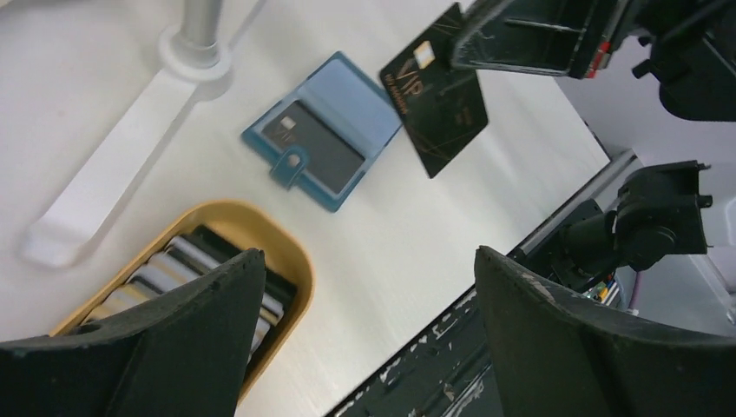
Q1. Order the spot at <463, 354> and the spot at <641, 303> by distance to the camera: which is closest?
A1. The nearer one is the spot at <463, 354>.

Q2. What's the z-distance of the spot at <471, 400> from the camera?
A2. Around 32.5 cm.

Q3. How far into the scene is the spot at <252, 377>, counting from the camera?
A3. The depth is 23.3 cm.

